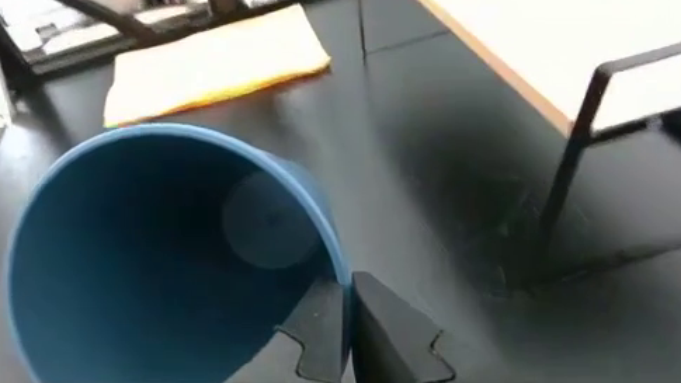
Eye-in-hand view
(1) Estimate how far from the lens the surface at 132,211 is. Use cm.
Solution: 14.3 cm
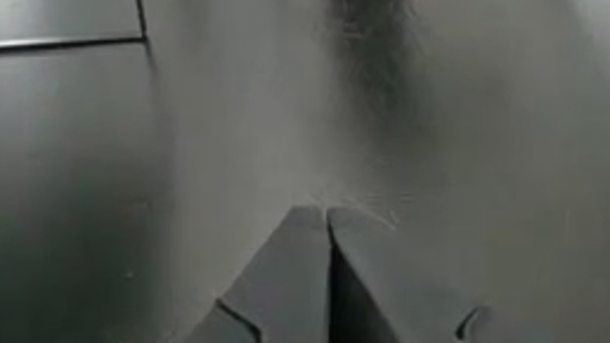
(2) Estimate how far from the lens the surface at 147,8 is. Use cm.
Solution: 55.3 cm
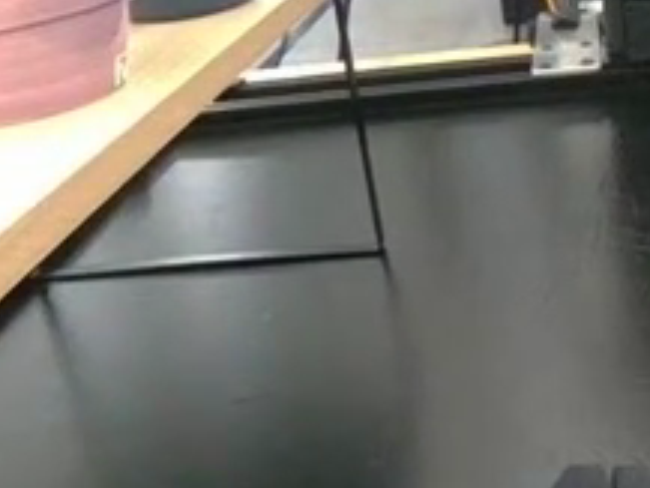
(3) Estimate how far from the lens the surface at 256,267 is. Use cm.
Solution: 54.7 cm
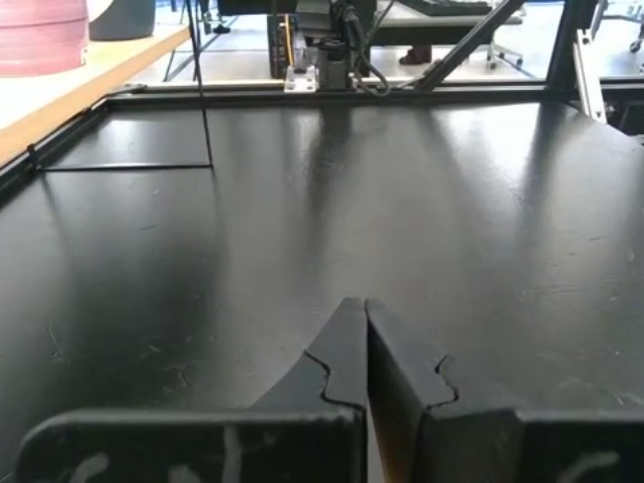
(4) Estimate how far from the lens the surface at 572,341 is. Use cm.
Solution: 26.8 cm
